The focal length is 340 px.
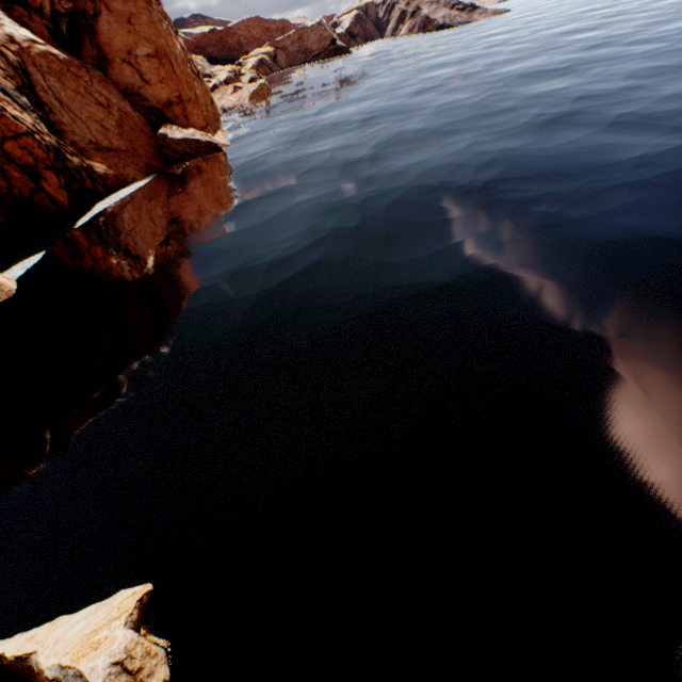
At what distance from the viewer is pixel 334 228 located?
52.6ft

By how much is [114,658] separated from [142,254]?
1720 cm

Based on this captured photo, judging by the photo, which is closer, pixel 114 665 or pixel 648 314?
pixel 114 665

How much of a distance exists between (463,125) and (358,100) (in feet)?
64.8

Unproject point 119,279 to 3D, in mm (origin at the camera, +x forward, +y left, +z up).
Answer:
(16094, 10436, 2892)

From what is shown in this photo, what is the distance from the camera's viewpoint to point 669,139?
55.3 ft

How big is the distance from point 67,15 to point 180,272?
106ft

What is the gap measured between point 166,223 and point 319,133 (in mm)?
17520

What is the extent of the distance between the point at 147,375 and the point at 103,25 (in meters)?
40.2

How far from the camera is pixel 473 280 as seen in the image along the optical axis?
11383 mm

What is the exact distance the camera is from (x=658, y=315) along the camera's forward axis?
898cm

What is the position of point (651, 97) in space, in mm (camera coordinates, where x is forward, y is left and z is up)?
(21828, -19884, 15587)

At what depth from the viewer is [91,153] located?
1049 inches

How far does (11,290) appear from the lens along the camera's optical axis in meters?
17.0

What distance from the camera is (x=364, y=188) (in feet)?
62.6

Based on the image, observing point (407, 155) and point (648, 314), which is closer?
point (648, 314)

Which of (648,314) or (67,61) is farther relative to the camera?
(67,61)

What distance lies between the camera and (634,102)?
853 inches

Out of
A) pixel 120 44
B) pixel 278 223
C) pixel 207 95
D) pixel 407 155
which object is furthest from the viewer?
pixel 207 95

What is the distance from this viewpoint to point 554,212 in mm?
13695

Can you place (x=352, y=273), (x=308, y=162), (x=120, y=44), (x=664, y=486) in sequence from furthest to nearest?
(x=120, y=44) > (x=308, y=162) > (x=352, y=273) > (x=664, y=486)

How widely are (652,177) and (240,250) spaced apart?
1818cm

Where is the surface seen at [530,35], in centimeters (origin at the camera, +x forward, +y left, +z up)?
(5394, -2992, 4829)
